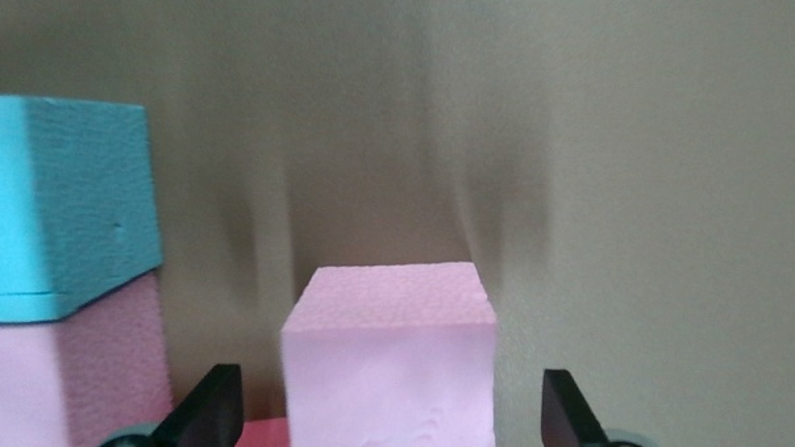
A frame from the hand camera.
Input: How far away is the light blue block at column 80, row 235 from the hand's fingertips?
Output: approx 0.105 m
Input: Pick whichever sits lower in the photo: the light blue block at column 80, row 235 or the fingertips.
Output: the fingertips
